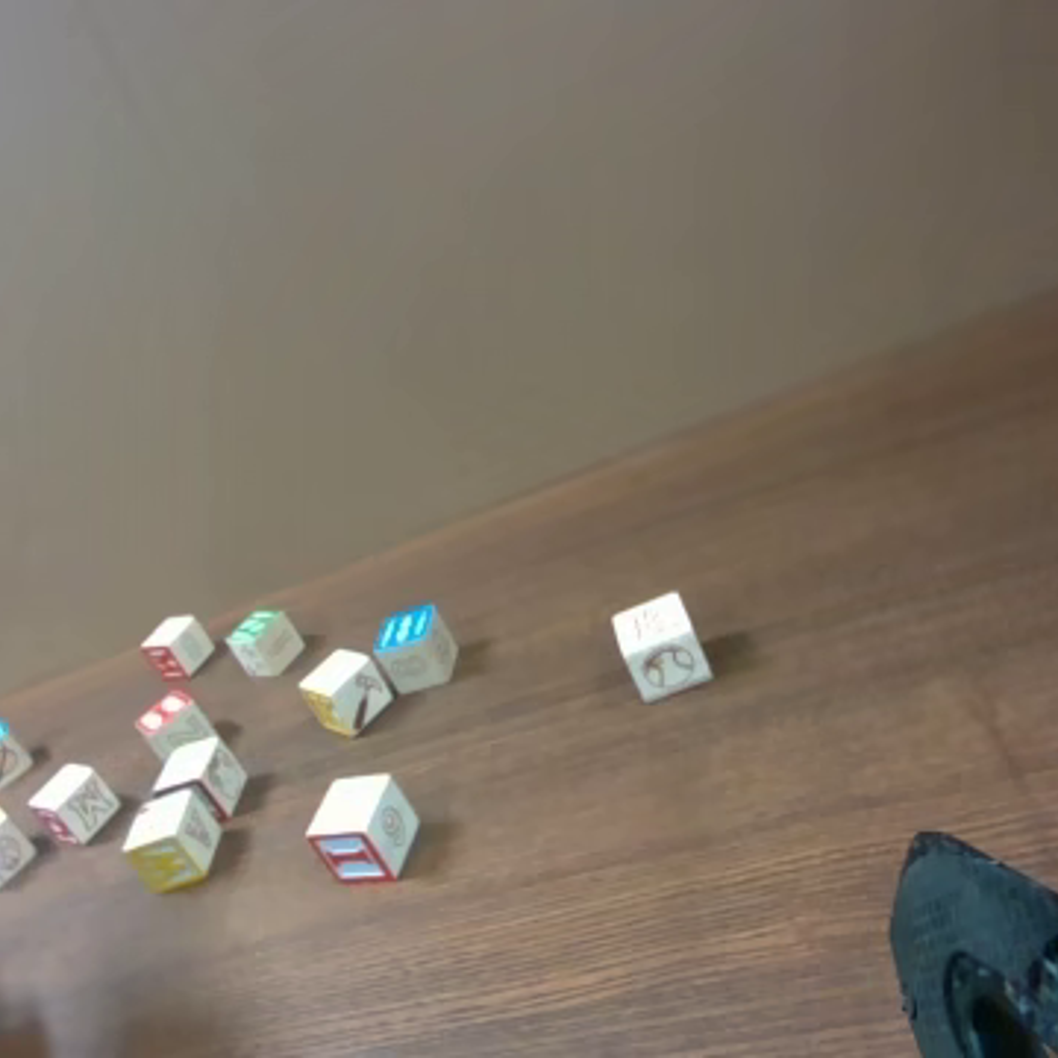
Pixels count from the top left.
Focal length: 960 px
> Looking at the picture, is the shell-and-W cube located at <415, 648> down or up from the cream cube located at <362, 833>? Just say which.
Up
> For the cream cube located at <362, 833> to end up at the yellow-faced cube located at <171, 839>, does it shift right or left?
Left
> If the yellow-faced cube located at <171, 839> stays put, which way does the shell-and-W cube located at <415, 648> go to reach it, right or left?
Left
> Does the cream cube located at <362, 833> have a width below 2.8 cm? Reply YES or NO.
NO
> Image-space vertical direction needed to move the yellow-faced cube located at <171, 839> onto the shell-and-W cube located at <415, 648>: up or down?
Up
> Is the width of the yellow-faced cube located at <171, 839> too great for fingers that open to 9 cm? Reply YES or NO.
NO
